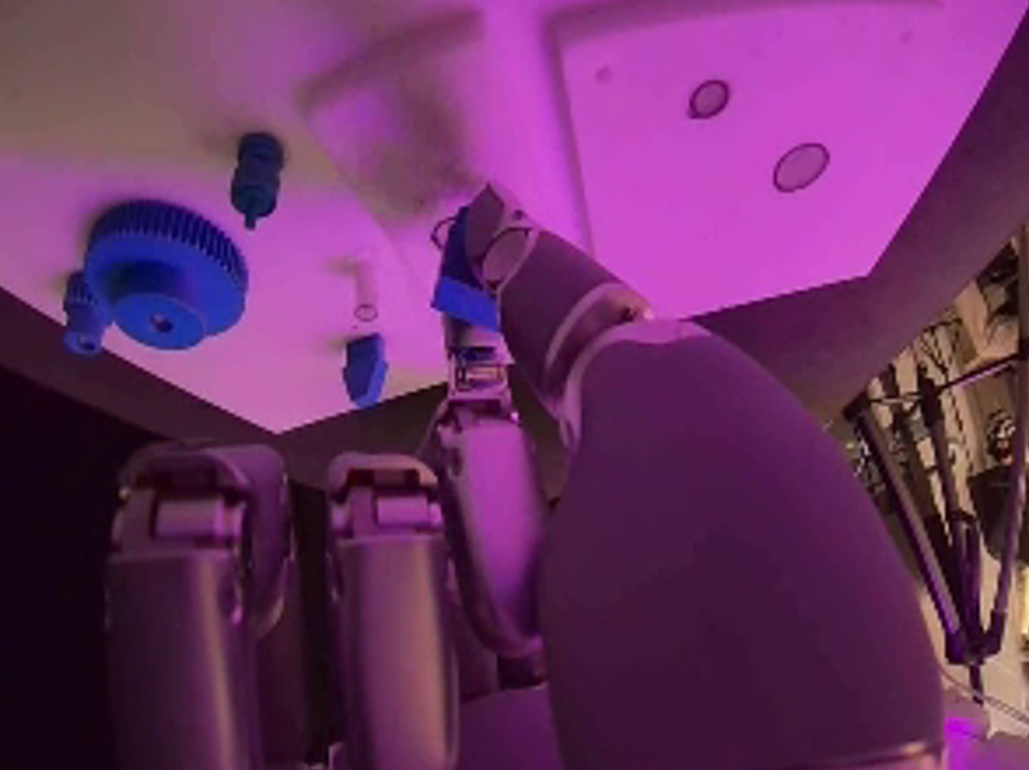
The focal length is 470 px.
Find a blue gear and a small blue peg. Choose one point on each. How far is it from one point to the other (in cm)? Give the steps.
Blue gear: at (162, 271), depth: about 11.8 cm
Small blue peg: at (257, 173), depth: about 10.6 cm
Gap across the image: about 5.1 cm
Depth gap = 11.8 - 10.6 = 1.2 cm
Straight-line distance = sqrt(gap across the image^2 + depth gap^2) = sqrt(5.1^2 + 1.2^2) = 5.2 cm
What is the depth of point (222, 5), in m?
0.075
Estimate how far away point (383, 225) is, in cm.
14.2
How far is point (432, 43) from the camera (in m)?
0.098
